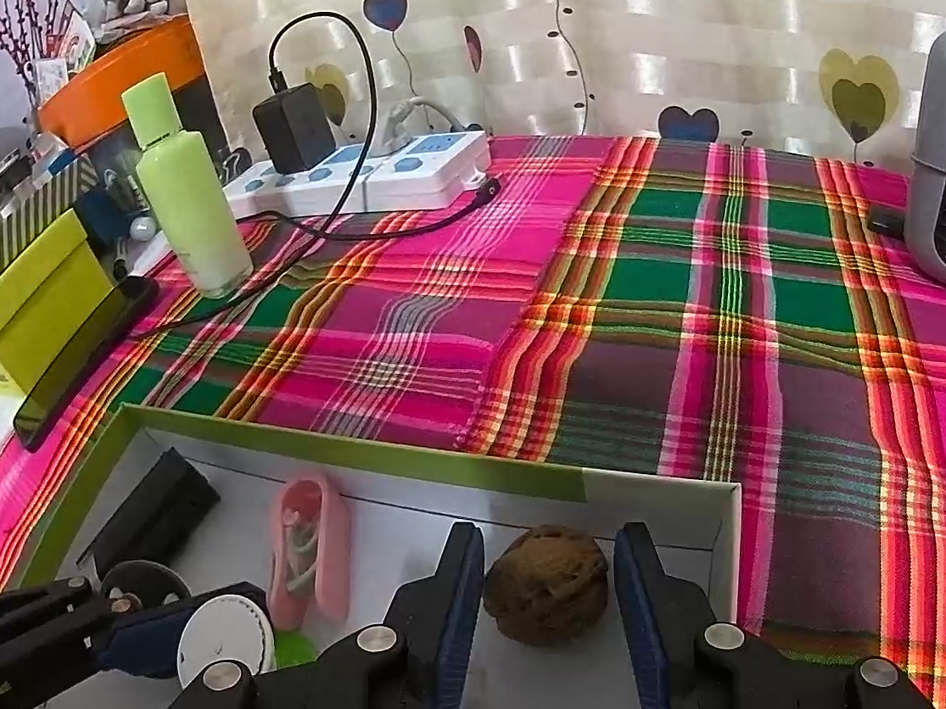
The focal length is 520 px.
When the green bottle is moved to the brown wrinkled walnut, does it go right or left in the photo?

Right

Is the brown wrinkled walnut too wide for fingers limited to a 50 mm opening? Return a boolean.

False

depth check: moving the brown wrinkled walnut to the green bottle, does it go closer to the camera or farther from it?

Farther

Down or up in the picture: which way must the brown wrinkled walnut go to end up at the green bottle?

Up

